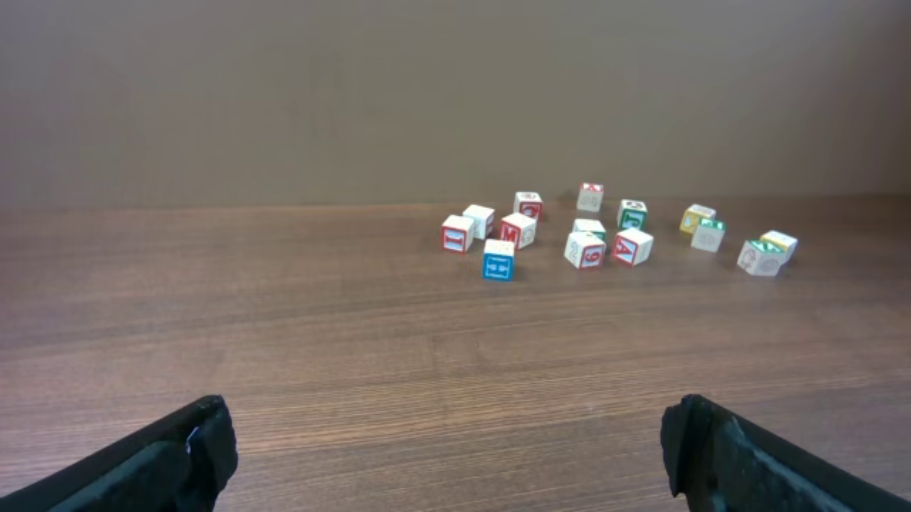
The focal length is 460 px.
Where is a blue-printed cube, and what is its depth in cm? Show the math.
Pixel: (498, 262)
Edges: (498, 239), (498, 280)
Size in the image = 280 - 239 = 41 px
True size: about 4.2 cm
Depth = focal length * true size / size in the image = 460 * 4.2 / 41 = 47.1 cm
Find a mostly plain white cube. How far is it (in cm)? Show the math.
Pixel: (634, 246)
Edges: (615, 242), (651, 251)
Size in the image = sqrt((651 - 615)^2 + (251 - 242)^2) = 37 px
True size: about 4.1 cm
Depth = focal length * true size / size in the image = 460 * 4.1 / 37 = 51.0 cm
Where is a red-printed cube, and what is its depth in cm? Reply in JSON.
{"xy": [582, 252], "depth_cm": 49.6}
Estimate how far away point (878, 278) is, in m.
0.527
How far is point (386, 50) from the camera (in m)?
0.527
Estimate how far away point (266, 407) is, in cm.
31.3
